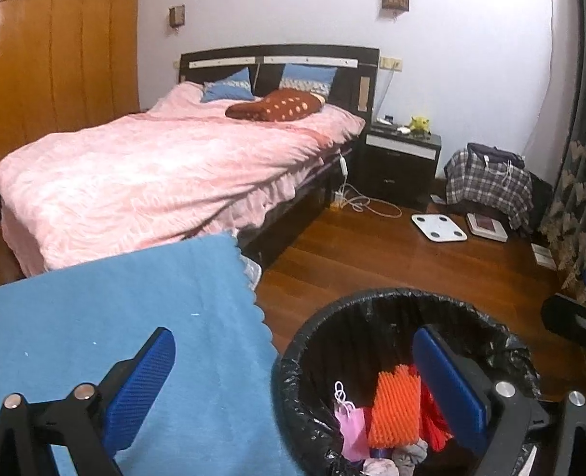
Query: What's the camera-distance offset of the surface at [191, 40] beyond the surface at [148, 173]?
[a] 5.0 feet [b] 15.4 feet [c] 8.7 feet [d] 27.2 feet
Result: a
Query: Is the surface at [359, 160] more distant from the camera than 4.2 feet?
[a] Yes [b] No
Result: a
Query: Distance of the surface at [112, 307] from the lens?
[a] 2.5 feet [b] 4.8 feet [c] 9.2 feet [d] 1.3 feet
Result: d
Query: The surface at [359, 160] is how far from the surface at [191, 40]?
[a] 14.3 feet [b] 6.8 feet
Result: b
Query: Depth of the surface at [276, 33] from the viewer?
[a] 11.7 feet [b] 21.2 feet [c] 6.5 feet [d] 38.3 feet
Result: c
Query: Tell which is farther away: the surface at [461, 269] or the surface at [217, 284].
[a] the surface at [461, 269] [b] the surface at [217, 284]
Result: a
